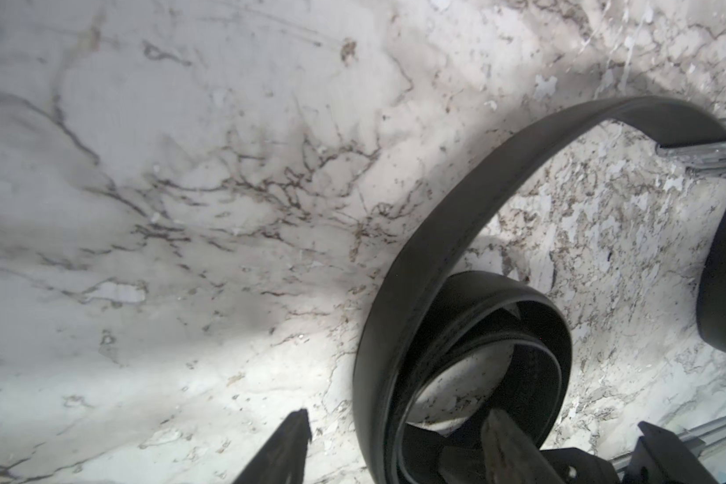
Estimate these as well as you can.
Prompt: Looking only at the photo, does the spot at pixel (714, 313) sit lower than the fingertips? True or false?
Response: false

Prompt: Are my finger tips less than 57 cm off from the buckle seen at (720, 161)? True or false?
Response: true

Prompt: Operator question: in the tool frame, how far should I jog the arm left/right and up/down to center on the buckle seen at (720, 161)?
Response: right: 22.4 cm and up: 5.1 cm

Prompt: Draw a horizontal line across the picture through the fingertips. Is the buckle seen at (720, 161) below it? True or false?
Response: false

